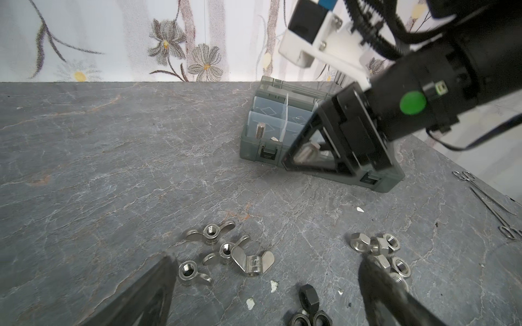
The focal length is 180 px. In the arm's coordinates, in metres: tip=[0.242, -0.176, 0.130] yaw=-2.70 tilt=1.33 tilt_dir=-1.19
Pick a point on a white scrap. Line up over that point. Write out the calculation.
White scrap: at (251, 302)
Spot straight below the gripper: (237, 317)
Error right in the picture ≈ 0.013 m
Error up in the picture ≈ 0.011 m
Picture right, in the arm's axes = (cos(yaw), sin(yaw)) = (cos(-2.70), sin(-2.70)) = (-0.904, -0.427)
Picture up, in the arm's axes = (-sin(yaw), cos(yaw)) = (0.427, -0.904)
Move = error right × picture right + error up × picture up = 0.013 × (-0.904, -0.427) + 0.011 × (0.427, -0.904) = (-0.007, -0.015) m
Target = tip + move = (0.242, -0.176) + (-0.007, -0.015) = (0.235, -0.191) m
Length of the move = √((-0.007)² + (-0.015)²) = 0.017 m
Lined up before moving (within 0.02 m)? 0.017 < 0.02, so yes
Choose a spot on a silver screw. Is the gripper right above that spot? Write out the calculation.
Silver screw: at (260, 131)
Spot straight below the gripper: (237, 317)
Error right in the picture ≈ 0.009 m
Error up in the picture ≈ 0.239 m
Picture right, in the arm's axes = (cos(yaw), sin(yaw)) = (cos(-2.70), sin(-2.70)) = (-0.904, -0.427)
Picture up, in the arm's axes = (-sin(yaw), cos(yaw)) = (0.427, -0.904)
Move = error right × picture right + error up × picture up = 0.009 × (-0.904, -0.427) + 0.239 × (0.427, -0.904) = (0.094, -0.220) m
Target = tip + move = (0.242, -0.176) + (0.094, -0.220) = (0.336, -0.396) m
Length of the move = √(0.094² + (-0.220)²) = 0.239 m
Lined up (within 0.02 m)? 0.239 ≥ 0.02, so no
